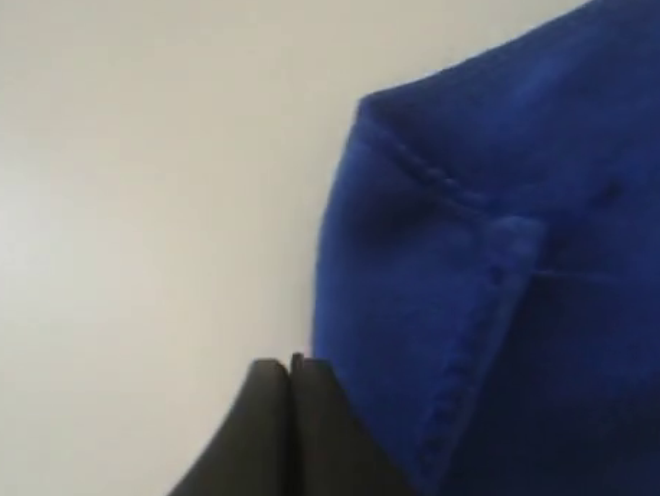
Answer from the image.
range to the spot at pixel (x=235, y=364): 172 millimetres.
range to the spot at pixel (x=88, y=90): 212 millimetres.
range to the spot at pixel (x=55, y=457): 179 millimetres.
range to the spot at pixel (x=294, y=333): 170 millimetres.
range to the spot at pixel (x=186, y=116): 197 millimetres.
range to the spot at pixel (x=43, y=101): 217 millimetres.
